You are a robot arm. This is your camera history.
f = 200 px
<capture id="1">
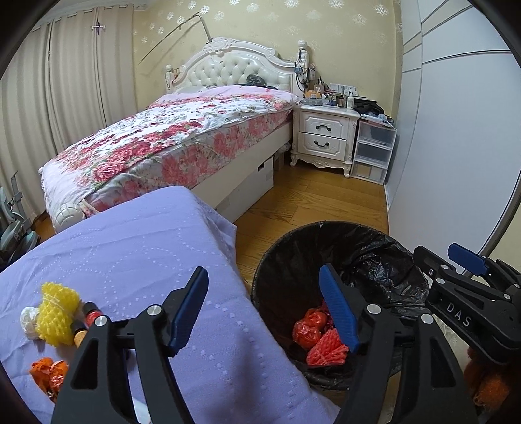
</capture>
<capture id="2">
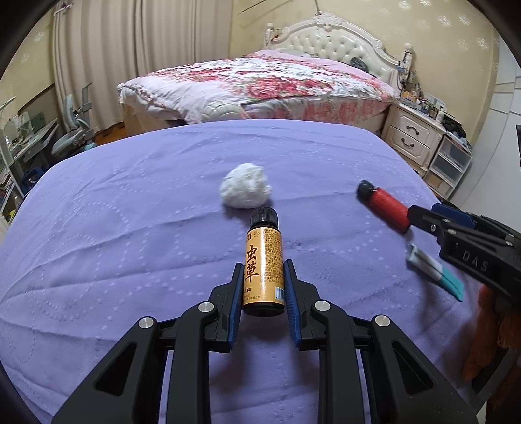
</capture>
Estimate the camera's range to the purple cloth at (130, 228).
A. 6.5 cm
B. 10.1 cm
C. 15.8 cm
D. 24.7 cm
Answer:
C
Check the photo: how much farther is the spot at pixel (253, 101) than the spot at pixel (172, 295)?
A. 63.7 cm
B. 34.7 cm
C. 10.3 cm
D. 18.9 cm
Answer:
B
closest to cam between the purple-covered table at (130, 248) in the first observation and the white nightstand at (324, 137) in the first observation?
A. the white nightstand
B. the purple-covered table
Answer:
B
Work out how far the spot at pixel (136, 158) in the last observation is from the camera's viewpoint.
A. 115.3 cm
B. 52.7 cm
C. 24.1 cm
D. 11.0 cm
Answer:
C
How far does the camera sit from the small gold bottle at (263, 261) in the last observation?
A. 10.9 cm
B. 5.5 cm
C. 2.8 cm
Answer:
A
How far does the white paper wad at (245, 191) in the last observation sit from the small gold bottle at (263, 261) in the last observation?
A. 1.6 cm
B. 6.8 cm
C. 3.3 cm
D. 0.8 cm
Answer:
B
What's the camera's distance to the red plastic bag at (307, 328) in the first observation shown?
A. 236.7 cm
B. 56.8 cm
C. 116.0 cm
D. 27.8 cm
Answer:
D
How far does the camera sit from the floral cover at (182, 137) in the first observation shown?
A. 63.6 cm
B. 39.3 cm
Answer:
A
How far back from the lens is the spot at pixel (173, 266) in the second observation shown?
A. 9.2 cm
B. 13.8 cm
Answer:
B
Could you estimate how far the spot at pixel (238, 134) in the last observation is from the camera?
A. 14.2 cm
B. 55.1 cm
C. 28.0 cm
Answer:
C
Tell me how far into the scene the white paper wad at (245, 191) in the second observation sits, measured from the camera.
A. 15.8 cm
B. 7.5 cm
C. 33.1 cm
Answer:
A
